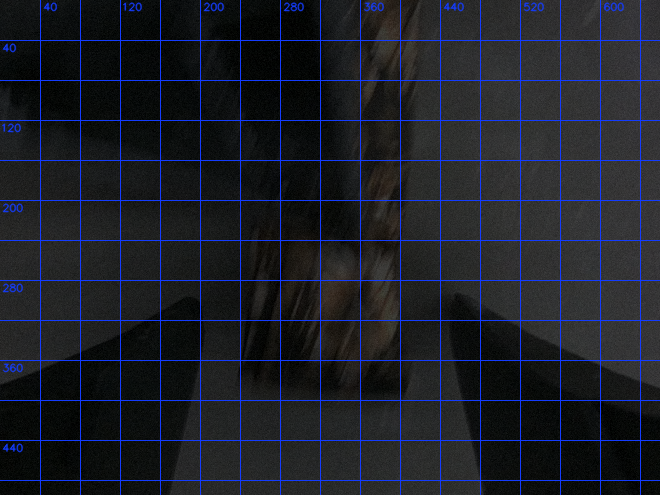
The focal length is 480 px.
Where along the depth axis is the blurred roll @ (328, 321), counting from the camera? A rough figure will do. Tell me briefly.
12 centimetres from the camera.
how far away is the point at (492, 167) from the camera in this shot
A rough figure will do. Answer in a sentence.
The depth is 14 centimetres.
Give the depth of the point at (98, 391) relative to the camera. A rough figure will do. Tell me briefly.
8 centimetres.
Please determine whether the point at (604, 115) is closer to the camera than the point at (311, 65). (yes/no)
No
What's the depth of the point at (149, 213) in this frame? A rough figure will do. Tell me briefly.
Maybe 15 centimetres.
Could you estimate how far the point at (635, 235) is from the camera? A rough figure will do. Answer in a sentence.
I'd estimate 15 centimetres.
